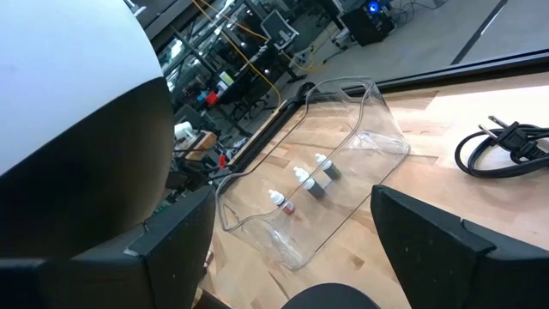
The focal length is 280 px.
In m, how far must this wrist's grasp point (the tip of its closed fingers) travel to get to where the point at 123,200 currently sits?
0.078

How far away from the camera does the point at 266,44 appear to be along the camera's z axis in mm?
4382

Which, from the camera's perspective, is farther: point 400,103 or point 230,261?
point 230,261

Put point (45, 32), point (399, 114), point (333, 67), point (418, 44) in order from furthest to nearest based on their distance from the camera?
point (333, 67) > point (418, 44) > point (399, 114) > point (45, 32)

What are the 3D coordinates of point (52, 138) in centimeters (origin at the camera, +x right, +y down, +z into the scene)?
(-7.6, -0.5, 9.5)

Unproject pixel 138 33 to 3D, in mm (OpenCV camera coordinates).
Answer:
(-64, -56, 131)

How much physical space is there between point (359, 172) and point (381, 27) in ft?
10.835

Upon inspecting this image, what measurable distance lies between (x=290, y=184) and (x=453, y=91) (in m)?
0.298

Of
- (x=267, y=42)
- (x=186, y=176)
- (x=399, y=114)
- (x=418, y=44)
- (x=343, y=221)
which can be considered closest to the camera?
(x=343, y=221)

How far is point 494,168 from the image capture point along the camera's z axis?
0.257 metres

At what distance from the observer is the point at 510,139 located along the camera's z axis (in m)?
0.241

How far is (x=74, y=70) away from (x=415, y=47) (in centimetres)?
287.8

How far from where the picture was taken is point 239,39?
423.7cm

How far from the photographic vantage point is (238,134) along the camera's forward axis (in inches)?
175.62

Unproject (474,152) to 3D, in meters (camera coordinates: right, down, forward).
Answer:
(0.204, -0.001, 0.280)

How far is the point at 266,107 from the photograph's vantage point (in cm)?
471.5

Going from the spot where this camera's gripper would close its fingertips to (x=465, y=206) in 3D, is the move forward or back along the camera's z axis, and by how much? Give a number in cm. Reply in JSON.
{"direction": "forward", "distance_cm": 14.5}

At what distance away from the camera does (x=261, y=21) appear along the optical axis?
14.287ft

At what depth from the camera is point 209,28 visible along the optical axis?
404.4 centimetres

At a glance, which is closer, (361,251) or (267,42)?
(361,251)

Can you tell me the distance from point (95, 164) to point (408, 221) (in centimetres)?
11.4

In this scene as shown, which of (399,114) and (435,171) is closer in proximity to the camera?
(435,171)

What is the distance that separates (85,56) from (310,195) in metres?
0.377

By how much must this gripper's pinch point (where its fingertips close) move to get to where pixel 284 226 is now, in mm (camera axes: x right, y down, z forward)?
(7, 97, 334)

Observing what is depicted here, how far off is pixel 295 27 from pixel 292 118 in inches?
172.11

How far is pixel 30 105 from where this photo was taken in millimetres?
92

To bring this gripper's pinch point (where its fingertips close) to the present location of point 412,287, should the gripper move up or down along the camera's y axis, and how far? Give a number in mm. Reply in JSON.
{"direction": "down", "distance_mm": 24}
